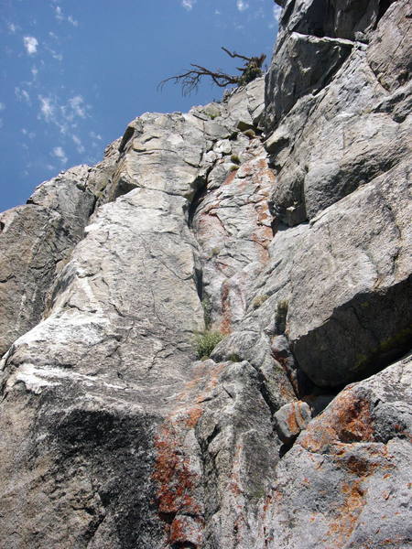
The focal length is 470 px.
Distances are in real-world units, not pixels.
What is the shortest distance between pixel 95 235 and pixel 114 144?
11756 millimetres

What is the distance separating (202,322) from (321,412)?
4679 millimetres

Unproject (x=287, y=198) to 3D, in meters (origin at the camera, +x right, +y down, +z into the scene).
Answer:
(2.17, -2.02, 12.51)

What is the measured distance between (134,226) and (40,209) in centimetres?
484

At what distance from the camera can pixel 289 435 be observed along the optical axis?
22.8 feet

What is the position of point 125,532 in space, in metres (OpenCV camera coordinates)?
(-1.06, 3.41, 6.25)

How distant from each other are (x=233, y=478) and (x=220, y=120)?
1739 cm

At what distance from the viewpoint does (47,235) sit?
1530 centimetres

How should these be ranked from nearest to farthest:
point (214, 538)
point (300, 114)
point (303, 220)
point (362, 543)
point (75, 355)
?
point (362, 543), point (214, 538), point (75, 355), point (303, 220), point (300, 114)

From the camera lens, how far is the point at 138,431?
7.11 metres

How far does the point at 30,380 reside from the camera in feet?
25.9

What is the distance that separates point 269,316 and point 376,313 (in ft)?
9.24

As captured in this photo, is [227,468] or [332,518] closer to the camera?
[332,518]

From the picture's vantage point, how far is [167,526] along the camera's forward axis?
6305mm

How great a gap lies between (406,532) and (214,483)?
2845mm

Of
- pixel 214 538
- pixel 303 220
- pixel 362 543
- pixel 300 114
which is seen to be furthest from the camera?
pixel 300 114

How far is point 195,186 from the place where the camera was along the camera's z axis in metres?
15.8

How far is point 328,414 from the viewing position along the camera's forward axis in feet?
19.9

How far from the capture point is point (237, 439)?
22.2 ft

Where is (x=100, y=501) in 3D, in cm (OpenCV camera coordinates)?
(-145, 312, 648)

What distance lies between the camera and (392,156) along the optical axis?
28.0 feet

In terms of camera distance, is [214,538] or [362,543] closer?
[362,543]
